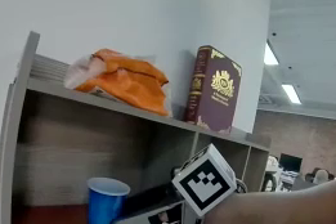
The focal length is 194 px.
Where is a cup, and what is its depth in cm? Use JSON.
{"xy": [104, 202], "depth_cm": 30.0}
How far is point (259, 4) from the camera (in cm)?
80.9
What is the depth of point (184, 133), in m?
0.405
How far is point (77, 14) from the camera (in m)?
0.310
